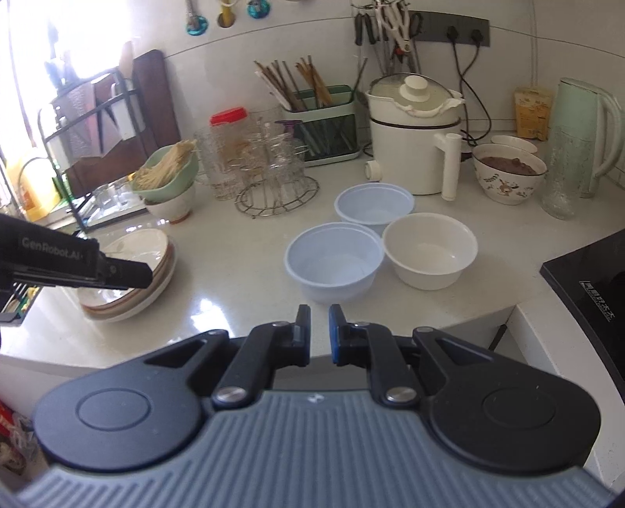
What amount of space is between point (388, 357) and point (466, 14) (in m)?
0.92

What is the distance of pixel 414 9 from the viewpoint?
546mm

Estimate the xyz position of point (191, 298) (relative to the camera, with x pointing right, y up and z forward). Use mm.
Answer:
(-176, -83, 374)

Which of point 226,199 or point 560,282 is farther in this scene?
point 226,199

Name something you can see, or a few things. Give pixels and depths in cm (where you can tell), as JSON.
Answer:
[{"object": "plates", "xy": [147, 246], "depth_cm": 44.9}, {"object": "black hob", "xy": [590, 281]}, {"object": "white bowl", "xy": [430, 248], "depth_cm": 37.8}]

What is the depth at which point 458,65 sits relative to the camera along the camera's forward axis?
2.096ft

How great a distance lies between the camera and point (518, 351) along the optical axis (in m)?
0.28

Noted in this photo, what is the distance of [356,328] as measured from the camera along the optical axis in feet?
0.32

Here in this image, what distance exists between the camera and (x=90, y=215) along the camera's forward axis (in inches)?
25.78

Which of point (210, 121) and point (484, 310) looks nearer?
point (484, 310)

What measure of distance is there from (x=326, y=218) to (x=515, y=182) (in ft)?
1.10

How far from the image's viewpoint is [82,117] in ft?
1.50

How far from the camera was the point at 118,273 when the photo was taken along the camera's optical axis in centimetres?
14.5

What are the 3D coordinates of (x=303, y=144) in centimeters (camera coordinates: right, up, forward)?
(-2.9, 22.0, 64.4)

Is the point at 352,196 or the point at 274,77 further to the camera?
the point at 274,77

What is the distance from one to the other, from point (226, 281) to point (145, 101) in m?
0.52

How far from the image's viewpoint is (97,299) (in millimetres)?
338

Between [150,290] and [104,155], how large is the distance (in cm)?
45.1
